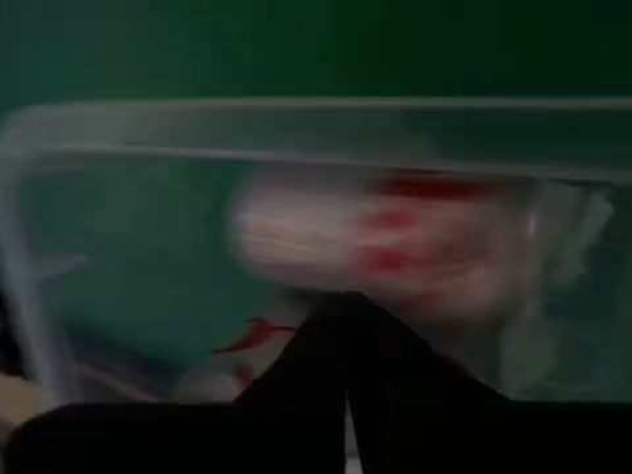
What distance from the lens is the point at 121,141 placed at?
0.932 ft

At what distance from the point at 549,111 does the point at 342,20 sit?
106 mm

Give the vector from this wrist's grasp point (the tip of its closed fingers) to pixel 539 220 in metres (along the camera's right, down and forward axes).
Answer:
(0.097, -0.028, 0.090)

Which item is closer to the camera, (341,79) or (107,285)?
(341,79)

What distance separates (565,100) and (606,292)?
0.294 feet

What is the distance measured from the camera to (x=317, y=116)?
0.755ft

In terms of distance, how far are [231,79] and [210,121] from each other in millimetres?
28

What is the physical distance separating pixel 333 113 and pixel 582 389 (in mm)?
189

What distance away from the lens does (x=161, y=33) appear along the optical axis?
0.820 feet

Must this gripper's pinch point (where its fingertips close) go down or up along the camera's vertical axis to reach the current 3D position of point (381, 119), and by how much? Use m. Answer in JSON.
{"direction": "up", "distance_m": 0.080}

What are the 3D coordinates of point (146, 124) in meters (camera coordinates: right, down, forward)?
(-0.110, -0.073, 0.273)

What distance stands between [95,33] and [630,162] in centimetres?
30.2

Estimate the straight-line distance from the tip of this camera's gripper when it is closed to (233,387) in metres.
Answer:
0.236

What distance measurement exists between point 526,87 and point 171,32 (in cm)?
19.4

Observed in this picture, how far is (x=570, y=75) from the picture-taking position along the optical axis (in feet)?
0.608

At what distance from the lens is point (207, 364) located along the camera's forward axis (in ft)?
1.049

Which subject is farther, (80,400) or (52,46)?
(80,400)

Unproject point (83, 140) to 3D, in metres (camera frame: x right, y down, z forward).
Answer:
(-0.166, -0.069, 0.297)

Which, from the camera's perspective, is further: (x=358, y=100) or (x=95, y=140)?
(x=95, y=140)

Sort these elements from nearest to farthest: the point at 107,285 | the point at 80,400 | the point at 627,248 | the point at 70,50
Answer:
the point at 627,248 < the point at 70,50 < the point at 107,285 < the point at 80,400

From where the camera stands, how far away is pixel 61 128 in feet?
0.988

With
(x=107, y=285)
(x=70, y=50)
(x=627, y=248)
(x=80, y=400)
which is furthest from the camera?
(x=80, y=400)

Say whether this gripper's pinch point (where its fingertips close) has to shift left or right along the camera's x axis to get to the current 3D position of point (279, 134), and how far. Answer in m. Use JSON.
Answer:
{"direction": "left", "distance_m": 0.026}

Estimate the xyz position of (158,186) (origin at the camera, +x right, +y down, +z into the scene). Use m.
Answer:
(-0.107, -0.034, 0.284)

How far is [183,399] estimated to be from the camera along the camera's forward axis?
34.0cm

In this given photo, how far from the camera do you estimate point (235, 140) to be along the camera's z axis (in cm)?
25.3

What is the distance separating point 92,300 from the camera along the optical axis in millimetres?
347
